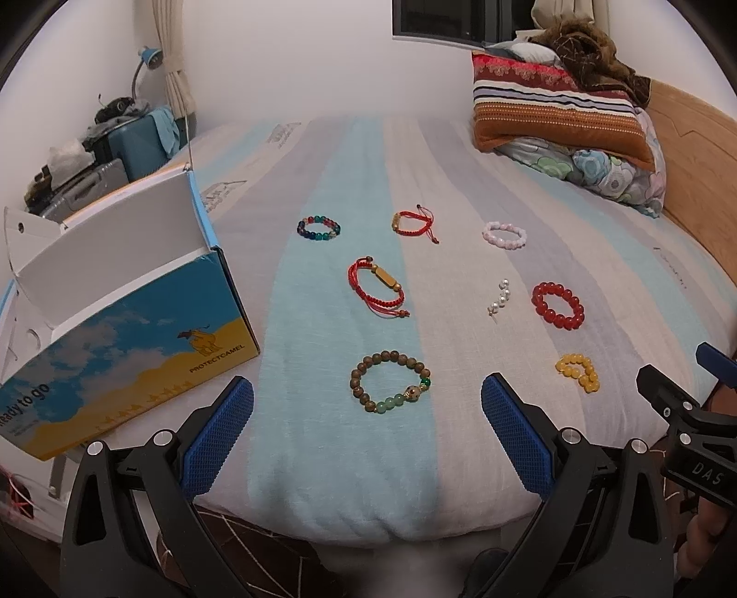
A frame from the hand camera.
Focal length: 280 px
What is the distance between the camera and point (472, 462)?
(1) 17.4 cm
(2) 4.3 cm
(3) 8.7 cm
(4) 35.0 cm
1
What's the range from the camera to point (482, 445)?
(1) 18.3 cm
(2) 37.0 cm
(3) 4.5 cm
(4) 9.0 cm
1
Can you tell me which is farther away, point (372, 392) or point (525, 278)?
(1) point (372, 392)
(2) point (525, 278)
2
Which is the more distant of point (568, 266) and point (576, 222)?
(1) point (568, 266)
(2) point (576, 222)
2
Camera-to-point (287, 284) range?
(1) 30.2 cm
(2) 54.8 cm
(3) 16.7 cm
1
